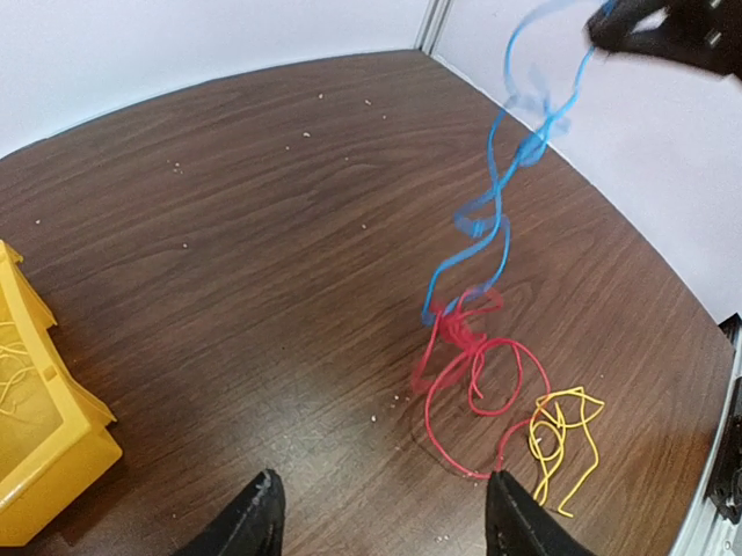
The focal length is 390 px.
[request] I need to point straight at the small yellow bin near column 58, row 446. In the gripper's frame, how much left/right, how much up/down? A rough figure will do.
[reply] 5 inches left / 1 inch down
